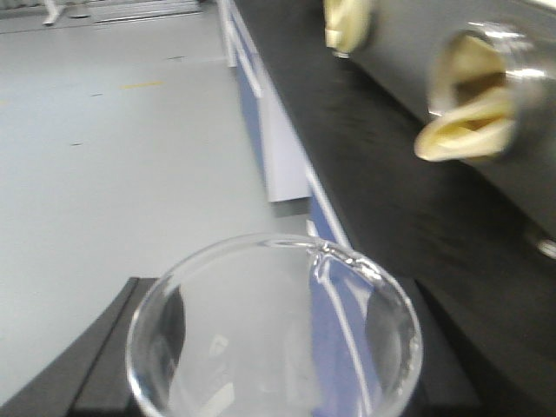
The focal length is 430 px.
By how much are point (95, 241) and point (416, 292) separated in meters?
1.683

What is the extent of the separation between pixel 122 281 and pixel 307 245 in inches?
56.84

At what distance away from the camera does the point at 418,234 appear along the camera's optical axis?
48.8 cm

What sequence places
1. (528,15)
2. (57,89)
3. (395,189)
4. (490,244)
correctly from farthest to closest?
1. (57,89)
2. (395,189)
3. (490,244)
4. (528,15)

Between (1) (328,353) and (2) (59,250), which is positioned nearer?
(1) (328,353)

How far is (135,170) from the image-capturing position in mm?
1987

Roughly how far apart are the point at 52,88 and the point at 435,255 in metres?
2.957

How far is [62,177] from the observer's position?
1.971 m

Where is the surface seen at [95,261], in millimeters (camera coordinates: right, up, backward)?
(-640, -242, -1528)

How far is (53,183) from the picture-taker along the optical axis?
6.355ft

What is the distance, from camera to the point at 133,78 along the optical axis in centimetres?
288.1

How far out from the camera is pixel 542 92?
396 millimetres

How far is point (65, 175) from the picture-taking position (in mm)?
1983

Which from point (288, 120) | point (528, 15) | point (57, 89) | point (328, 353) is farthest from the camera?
point (57, 89)

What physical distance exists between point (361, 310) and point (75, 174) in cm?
210.5

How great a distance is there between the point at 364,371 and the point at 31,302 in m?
1.561

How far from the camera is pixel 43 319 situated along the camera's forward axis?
134.5 cm

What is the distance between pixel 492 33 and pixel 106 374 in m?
0.456

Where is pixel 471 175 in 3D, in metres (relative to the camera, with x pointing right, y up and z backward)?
(0.257, 0.024, -0.571)

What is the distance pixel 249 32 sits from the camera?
3.673 ft

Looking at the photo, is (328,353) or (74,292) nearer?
(328,353)

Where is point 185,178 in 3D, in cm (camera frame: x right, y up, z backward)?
(-40.8, 6.8, -191.6)
